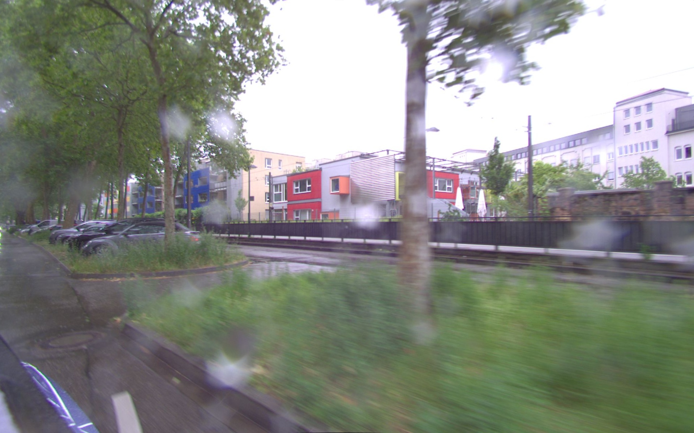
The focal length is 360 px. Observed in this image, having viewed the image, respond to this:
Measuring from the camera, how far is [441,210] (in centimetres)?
3337

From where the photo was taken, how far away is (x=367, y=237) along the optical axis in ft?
50.0

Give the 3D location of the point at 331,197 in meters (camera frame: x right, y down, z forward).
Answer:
(-1.10, -1.91, 39.43)

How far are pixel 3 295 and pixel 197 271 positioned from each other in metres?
4.05

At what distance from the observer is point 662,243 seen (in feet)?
26.0

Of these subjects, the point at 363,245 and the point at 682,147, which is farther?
the point at 682,147

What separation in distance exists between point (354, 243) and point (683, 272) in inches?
433

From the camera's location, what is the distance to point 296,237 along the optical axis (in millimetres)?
18998

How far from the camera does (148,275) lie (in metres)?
9.45

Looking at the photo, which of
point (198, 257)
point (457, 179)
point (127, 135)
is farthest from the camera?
point (457, 179)

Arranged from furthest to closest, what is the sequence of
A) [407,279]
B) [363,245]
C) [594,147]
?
[594,147], [363,245], [407,279]

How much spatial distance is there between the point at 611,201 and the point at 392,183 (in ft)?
74.6

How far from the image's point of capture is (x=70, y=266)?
11.5m

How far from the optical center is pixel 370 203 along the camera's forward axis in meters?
36.6

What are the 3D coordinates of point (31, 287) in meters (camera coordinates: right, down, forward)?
(-7.40, 1.67, 8.61)

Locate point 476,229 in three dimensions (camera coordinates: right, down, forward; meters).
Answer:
(4.28, 0.44, 11.49)

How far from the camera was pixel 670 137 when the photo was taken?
59.6 m

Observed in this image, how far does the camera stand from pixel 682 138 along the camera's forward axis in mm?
58089

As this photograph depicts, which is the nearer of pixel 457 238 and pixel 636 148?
pixel 457 238

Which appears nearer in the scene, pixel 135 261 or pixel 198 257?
pixel 135 261

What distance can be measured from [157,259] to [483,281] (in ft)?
31.7

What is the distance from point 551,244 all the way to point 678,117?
7348cm

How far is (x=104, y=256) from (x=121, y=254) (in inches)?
16.5
